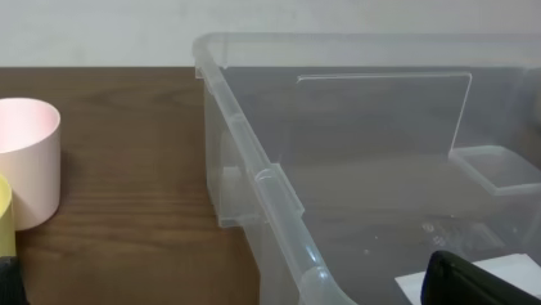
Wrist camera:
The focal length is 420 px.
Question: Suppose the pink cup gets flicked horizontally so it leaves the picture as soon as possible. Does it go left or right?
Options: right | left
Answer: left

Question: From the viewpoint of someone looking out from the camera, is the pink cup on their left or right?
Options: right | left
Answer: left

